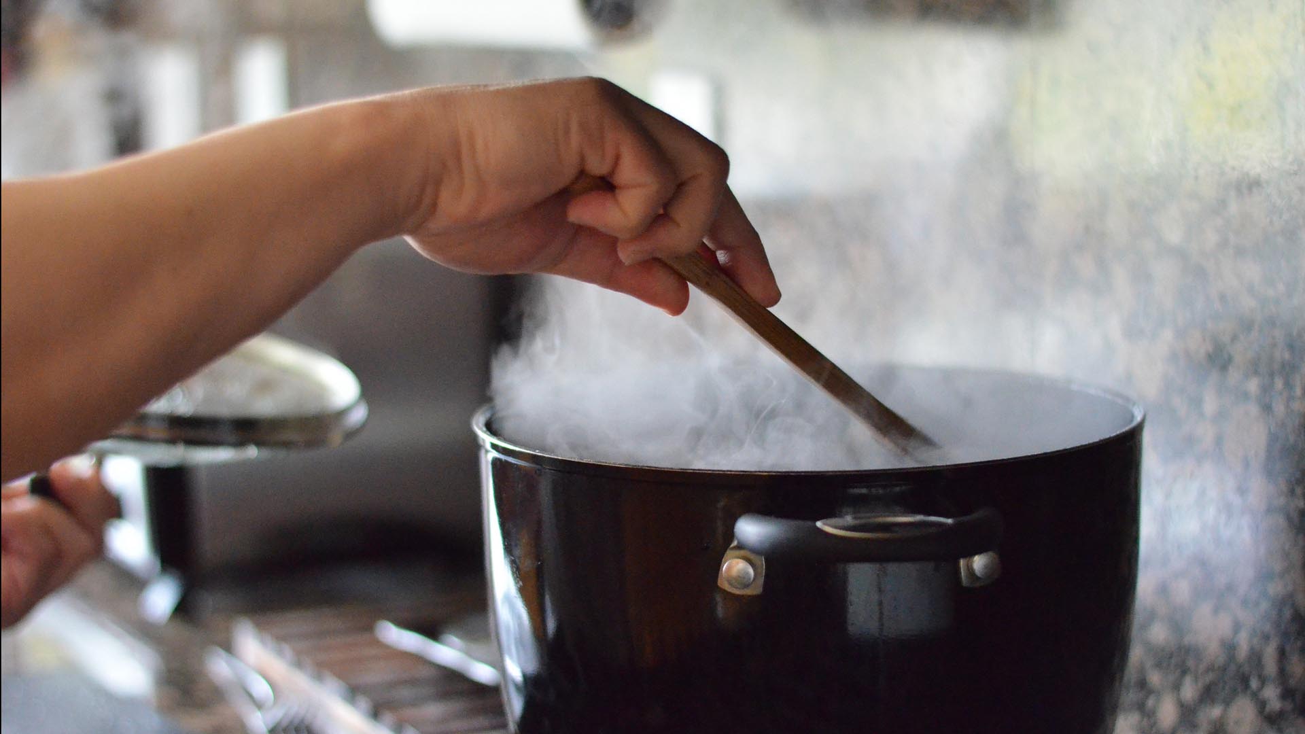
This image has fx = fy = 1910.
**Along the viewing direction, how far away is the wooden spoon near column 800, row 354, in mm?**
765mm

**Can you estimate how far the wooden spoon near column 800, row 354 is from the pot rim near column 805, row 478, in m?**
0.091m

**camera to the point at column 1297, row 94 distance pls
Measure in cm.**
80.4cm

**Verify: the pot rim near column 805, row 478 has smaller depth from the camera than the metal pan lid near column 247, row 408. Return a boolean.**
true

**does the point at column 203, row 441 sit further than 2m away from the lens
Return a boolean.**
false

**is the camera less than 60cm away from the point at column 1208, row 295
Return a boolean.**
false

